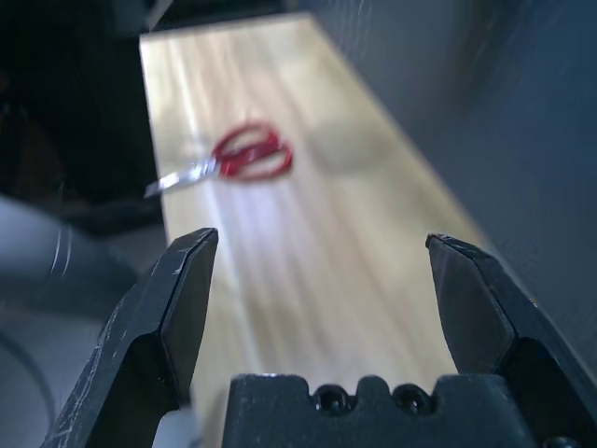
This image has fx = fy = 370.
Tell me the distance between the spot at (x=513, y=123) and the scissors at (x=253, y=154). Roughly is fine. -> I get 26 centimetres.
In this image, which is closer: the spot at (x=582, y=205) or the scissors at (x=253, y=154)? -> The spot at (x=582, y=205) sits closer.
the depth at the spot at (x=405, y=236)? Roughly is fine. -> Approximately 36 centimetres.
Estimate how far from the lens the spot at (x=540, y=189) is. Roughly is fine. -> Estimated at 28 centimetres.
Depth estimate for the spot at (x=321, y=302), please. Roughly is fine. -> 32 centimetres.
